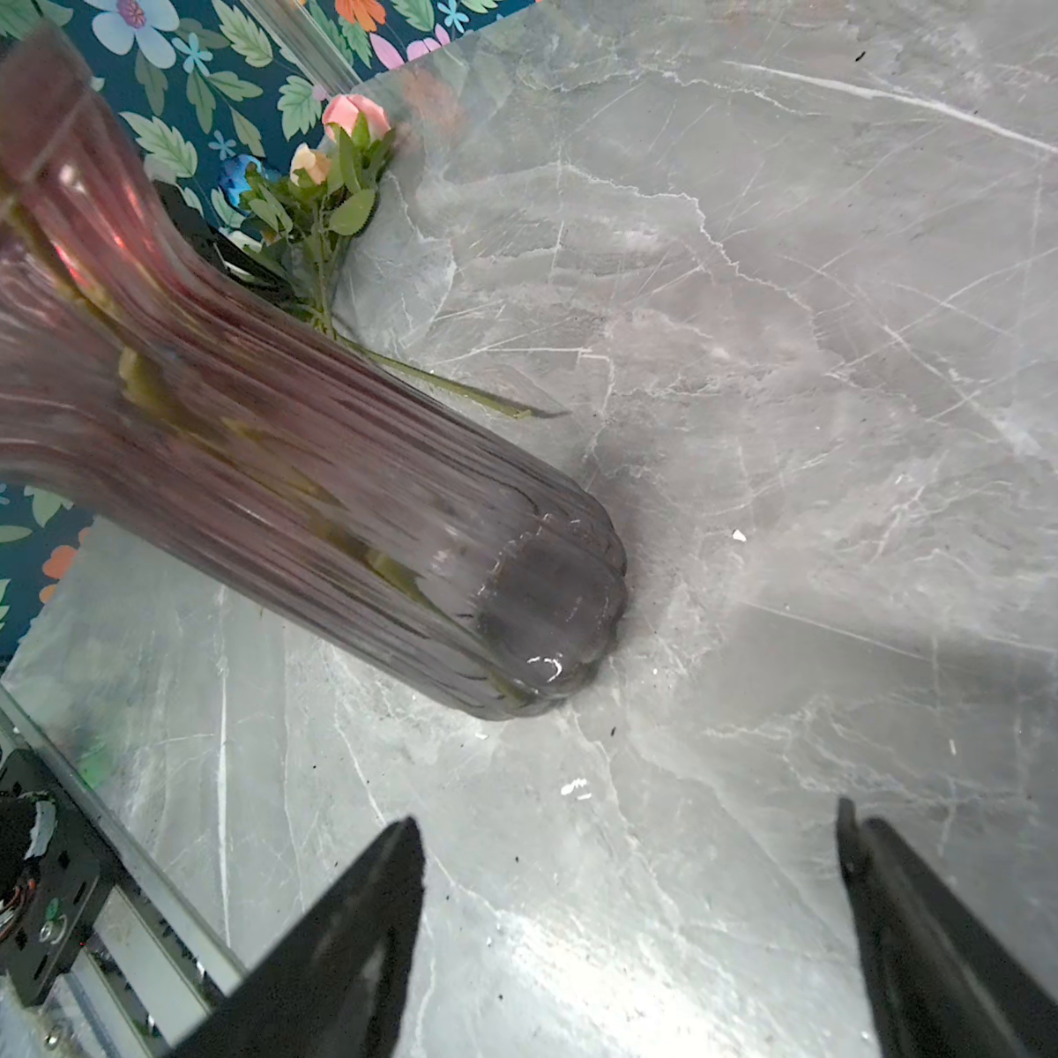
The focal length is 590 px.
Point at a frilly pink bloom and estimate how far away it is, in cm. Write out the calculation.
Pixel: (341, 112)
Edges: (328, 105), (389, 128)
Apparent span = sqrt((389 - 328)^2 + (128 - 105)^2) = 65 px
True span ≈ 6.2 cm
Distance from the camera = focal length * true span / apparent span = 590 * 6.2 / 65 = 56.3 cm
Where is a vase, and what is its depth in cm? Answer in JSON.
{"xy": [176, 406], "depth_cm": 12.6}
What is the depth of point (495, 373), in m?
0.36
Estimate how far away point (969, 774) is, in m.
0.17
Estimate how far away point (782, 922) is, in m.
0.18
